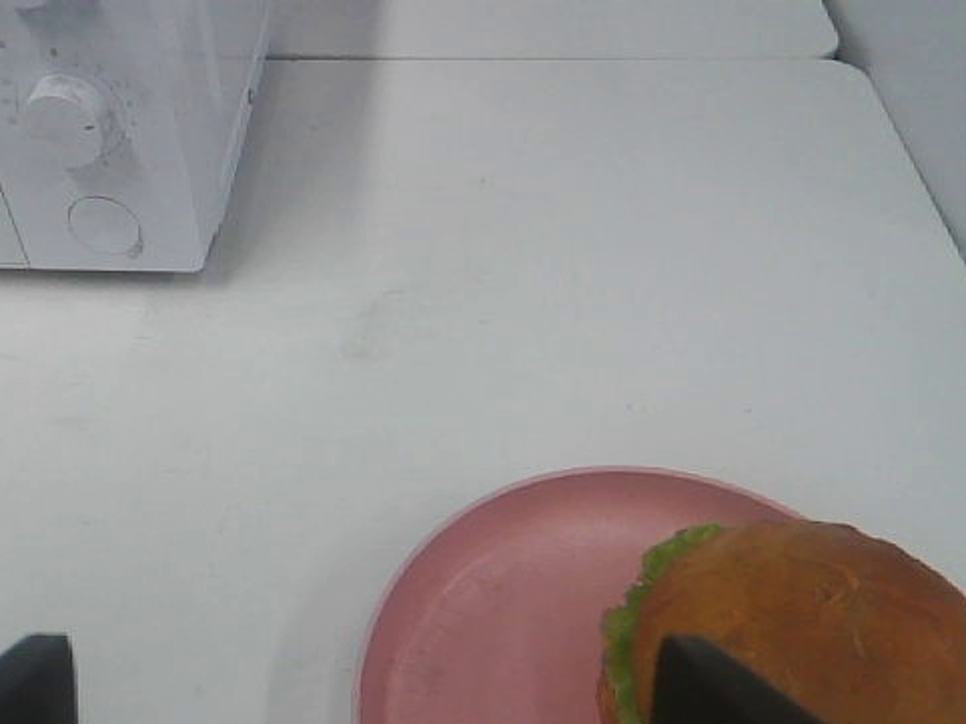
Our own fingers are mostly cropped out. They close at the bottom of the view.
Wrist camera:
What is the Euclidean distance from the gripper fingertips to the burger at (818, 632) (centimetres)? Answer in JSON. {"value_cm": 20.8}
